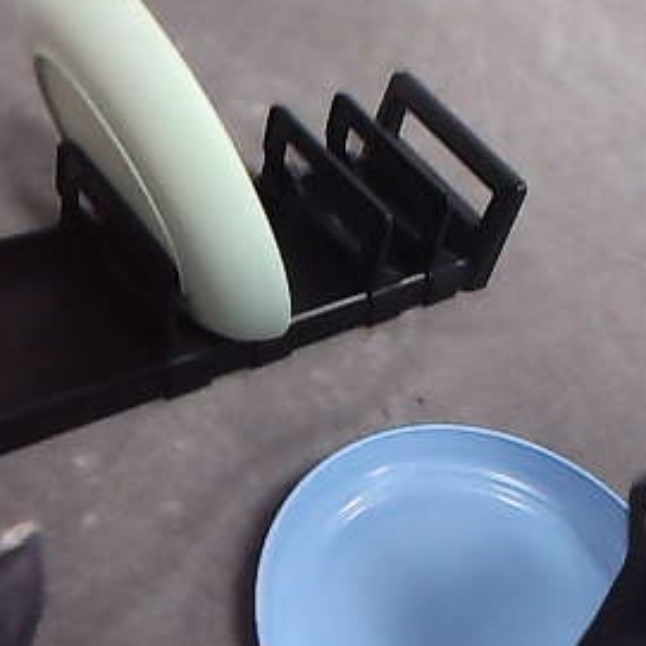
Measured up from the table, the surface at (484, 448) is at 20 millimeters.
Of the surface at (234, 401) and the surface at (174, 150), the surface at (174, 150) is higher.
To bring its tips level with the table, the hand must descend 310 millimeters.
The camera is 410 millimeters above the table.
